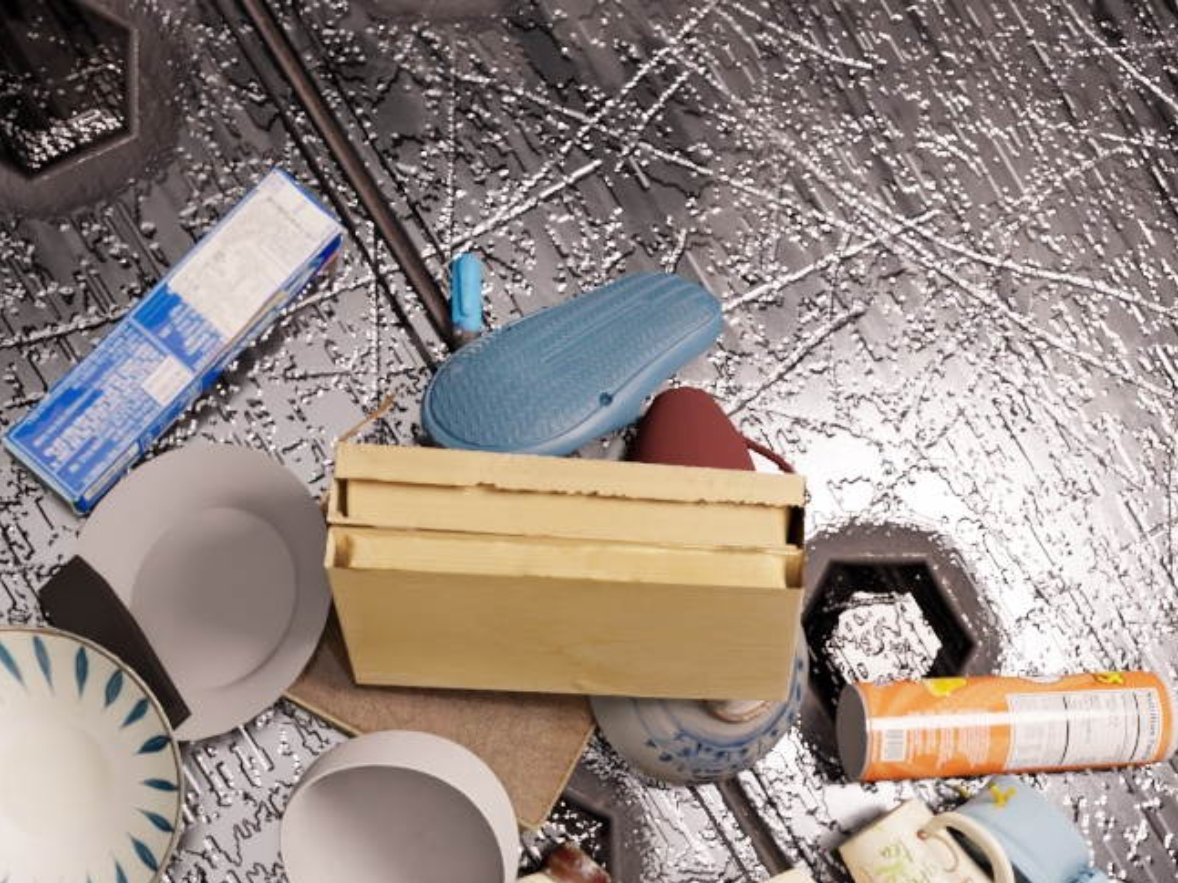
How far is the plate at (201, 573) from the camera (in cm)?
95.4
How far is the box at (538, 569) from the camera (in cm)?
91.3
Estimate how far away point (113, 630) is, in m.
0.94
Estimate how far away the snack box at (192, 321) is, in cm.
97.1
